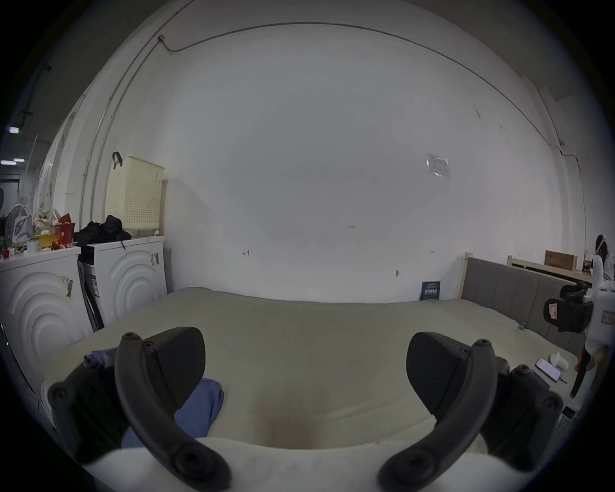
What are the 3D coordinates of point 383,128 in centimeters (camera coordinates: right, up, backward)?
(51.4, 80.6, -100.1)

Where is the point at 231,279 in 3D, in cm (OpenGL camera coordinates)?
(-50.2, -21.6, -111.0)

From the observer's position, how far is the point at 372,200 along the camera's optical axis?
3.460ft

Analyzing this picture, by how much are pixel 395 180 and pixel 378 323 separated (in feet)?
2.847

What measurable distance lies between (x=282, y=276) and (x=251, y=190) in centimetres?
56.7

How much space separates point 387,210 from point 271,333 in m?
0.949

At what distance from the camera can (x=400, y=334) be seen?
66.5 cm

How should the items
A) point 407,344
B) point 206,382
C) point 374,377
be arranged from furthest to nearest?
1. point 407,344
2. point 374,377
3. point 206,382

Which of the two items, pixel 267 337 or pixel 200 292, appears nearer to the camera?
pixel 267 337

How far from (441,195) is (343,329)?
112.7cm

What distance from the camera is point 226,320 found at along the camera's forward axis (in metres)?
0.736

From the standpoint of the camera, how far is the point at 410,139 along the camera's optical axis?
1.005 m

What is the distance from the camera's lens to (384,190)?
1.047 m

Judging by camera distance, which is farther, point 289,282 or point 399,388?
point 289,282

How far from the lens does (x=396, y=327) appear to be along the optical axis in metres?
0.732

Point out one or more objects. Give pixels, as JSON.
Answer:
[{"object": "phone", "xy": [547, 369]}, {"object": "basket", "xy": [135, 193]}]

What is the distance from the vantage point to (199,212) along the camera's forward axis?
1.074 meters

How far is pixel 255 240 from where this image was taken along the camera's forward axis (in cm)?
108.6
